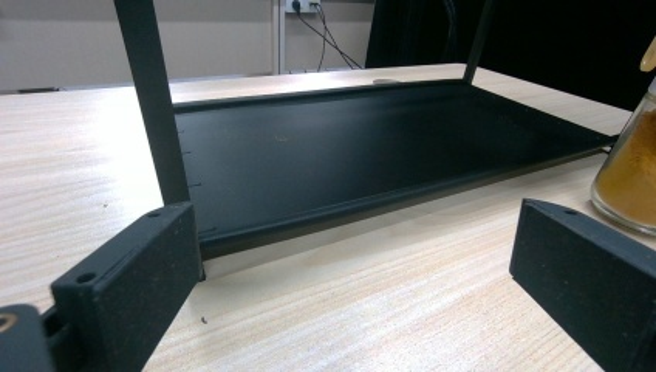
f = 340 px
the point at (435, 113) camera range (mm): 430
the jar located at (630, 169) camera range (mm): 243
the point at (494, 344) camera range (mm): 161
the point at (304, 340) camera range (mm): 159
the point at (435, 160) camera range (mm): 313
